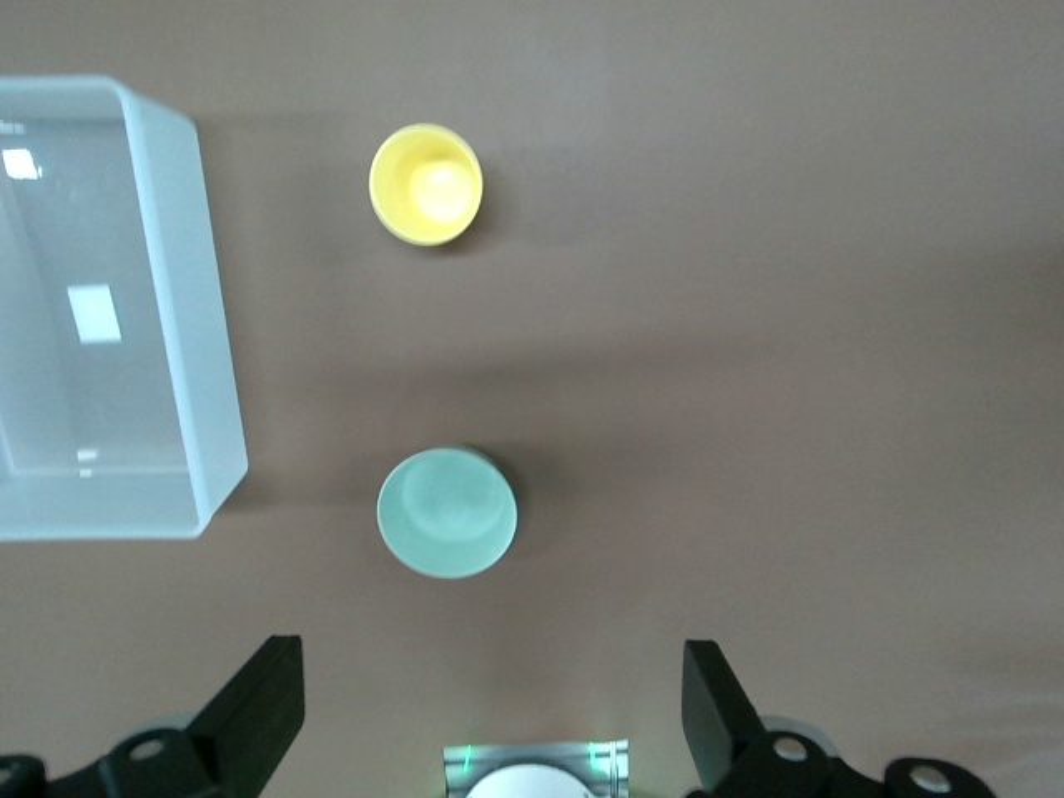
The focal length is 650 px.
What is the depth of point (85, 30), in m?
0.48
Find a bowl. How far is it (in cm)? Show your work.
Position in the image: (426, 182)
Endpoints: (425, 123), (425, 245)
Apparent size = 245 - 123 = 122 px
Actual size ~ 9.1 cm
Depth = focal length * actual size / apparent size = 650 * 9.1 / 122 = 48.5 cm
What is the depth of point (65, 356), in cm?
56.0
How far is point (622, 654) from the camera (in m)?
0.66
